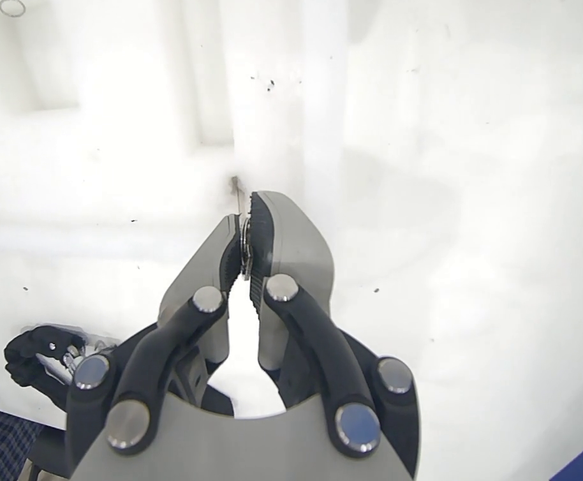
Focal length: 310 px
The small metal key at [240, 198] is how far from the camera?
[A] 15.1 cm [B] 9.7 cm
A
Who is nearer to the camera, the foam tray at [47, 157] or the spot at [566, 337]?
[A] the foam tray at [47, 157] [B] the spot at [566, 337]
A
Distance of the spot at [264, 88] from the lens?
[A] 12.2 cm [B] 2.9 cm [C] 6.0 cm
A
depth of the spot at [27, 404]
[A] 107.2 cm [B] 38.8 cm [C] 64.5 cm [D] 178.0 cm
B
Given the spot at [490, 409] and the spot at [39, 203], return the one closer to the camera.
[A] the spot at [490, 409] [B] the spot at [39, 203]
B
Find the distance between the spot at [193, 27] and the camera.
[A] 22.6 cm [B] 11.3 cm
B
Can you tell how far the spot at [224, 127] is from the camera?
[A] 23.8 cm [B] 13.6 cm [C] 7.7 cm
B
